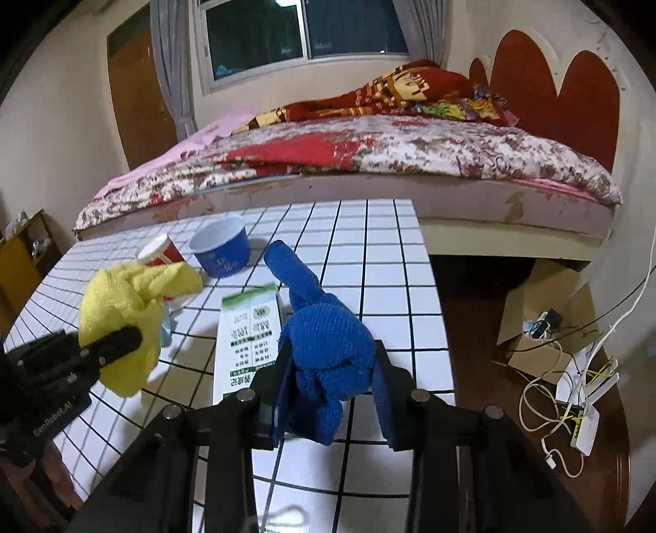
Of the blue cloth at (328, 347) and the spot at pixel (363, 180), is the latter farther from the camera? Yes.
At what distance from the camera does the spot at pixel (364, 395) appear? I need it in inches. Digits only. 6.6
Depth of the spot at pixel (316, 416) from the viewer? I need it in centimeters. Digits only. 9.5
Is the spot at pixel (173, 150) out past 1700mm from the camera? No.
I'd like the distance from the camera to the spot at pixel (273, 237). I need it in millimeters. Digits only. 355
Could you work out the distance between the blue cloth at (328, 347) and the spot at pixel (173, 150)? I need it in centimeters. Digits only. 130.8
